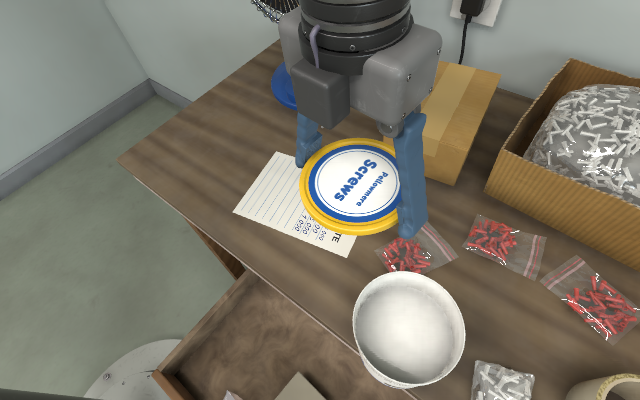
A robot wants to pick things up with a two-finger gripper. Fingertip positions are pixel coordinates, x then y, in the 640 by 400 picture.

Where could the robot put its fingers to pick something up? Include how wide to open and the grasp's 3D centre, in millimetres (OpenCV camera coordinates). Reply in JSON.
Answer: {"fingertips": [[466, 224], [517, 258]], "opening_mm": 80, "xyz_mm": [249, 59, 482]}

